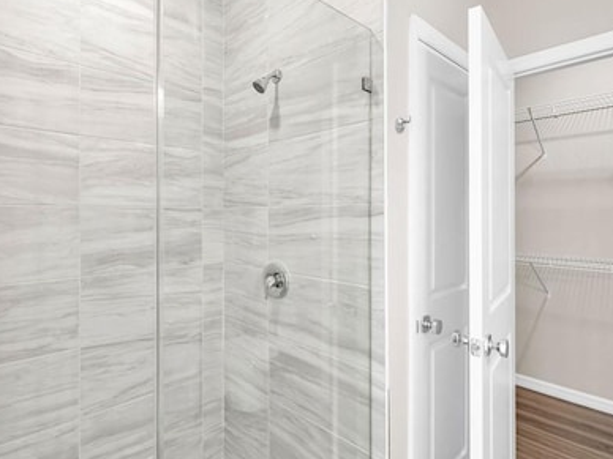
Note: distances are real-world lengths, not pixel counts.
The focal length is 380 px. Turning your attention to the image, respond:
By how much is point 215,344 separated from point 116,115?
1030mm

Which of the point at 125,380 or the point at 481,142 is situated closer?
the point at 481,142

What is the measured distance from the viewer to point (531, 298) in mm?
2909

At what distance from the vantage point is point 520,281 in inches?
117

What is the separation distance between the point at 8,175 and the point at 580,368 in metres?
3.31

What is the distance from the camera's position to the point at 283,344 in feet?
3.35

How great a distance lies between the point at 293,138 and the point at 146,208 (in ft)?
2.59

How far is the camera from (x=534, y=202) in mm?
2903

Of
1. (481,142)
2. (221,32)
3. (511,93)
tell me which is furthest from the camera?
(511,93)

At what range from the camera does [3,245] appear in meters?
1.15

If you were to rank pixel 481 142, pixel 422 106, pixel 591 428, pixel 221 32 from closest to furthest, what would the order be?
pixel 221 32, pixel 481 142, pixel 422 106, pixel 591 428

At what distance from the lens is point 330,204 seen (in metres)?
1.17

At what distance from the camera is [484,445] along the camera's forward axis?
4.01 feet

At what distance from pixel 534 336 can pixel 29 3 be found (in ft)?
11.1

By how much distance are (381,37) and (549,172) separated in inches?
83.5

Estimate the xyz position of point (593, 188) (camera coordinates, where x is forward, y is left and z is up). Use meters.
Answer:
(2.71, -1.79, 0.27)

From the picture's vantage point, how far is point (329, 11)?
3.75 feet

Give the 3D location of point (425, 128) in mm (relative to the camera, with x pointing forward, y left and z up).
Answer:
(1465, -422, 374)

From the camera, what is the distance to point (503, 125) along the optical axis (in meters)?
1.58

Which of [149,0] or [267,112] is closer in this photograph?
[267,112]

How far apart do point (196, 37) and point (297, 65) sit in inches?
13.1

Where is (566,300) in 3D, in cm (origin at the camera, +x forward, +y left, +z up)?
(280, -167, -46)
